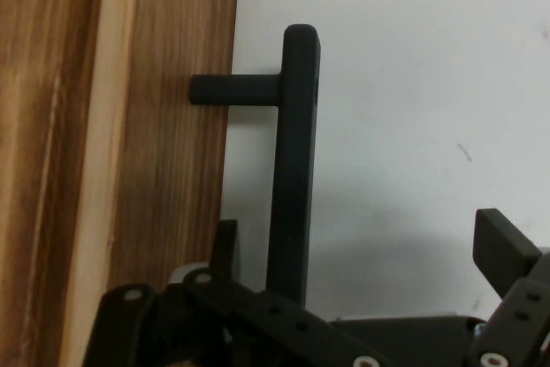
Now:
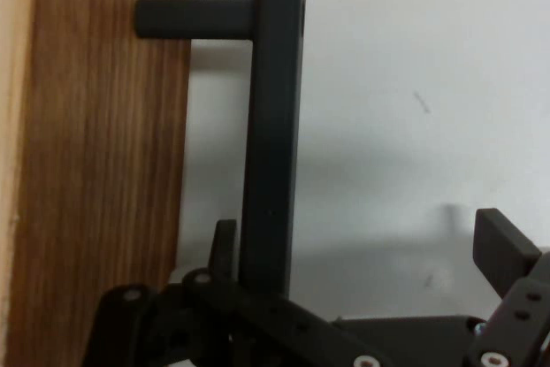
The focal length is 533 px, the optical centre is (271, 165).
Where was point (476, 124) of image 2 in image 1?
[514, 174]
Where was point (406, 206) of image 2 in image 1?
[455, 242]
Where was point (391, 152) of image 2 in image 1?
[441, 197]
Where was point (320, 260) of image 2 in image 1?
[381, 287]
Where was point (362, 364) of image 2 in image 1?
on the gripper
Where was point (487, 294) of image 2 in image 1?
hidden
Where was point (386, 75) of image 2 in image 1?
[436, 132]
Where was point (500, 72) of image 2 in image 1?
[533, 131]
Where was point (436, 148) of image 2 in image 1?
[480, 193]
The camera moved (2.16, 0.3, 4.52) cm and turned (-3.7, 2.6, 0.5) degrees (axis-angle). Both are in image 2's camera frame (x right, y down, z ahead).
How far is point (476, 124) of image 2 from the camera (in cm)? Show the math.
Match in image 1: (514, 174)
Lens distortion: small
With the camera's turn undone = (514, 174) rotated by (3.7, -2.6, -0.5) degrees = (486, 138)
Shift in y = 138 - 124 = 14 px
Pixels from centre = 138 - 165 = -27 px
Depth = (focal length · move down - pixels from centre · move ahead) / shift = (533 · 0.3 - (-27) · 4.52) / 14 = (159.9 - (-122.04)) / 14 = 281.94 / 14 = 20.1 cm
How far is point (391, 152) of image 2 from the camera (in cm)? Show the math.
Match in image 1: (441, 197)
Lens distortion: small
With the camera's turn undone = (441, 197) rotated by (3.7, -2.6, -0.5) degrees = (415, 161)
Shift in x = 415 - 391 = 24 px
Pixels from centre = 415 - 271 = 144 px
Depth = (focal length · move right - pixels from centre · move ahead) / shift = (533 · 2.16 - 144 · 4.52) / 24 = (1151.28 - 650.88) / 24 = 500.4 / 24 = 20.8 cm
